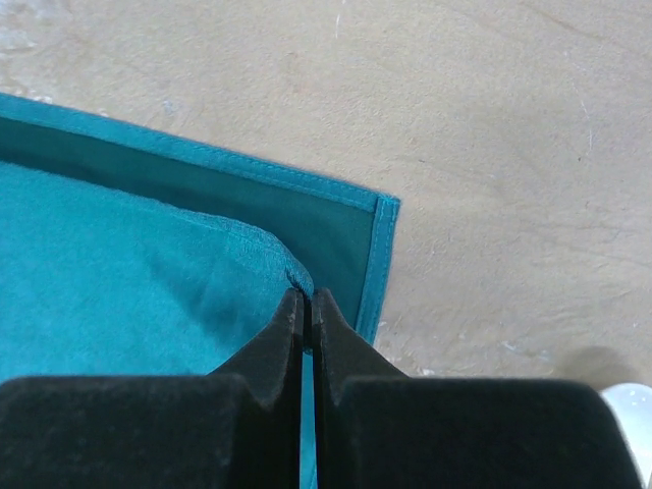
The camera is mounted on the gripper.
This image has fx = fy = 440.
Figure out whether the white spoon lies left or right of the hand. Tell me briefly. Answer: Easy: right.
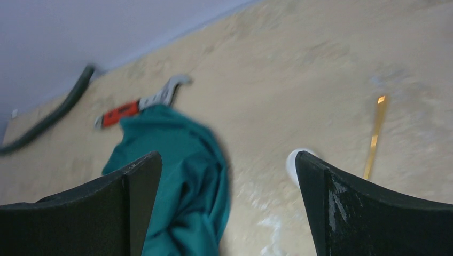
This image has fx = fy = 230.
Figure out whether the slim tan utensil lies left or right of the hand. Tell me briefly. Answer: Easy: right.
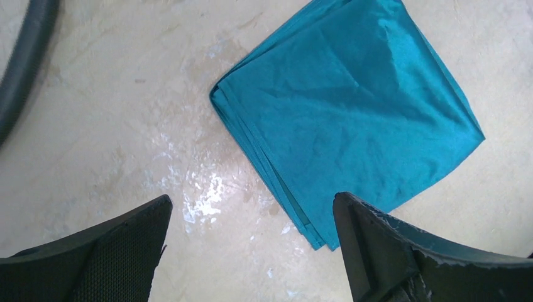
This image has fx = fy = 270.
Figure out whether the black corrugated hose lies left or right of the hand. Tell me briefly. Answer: Easy: left.
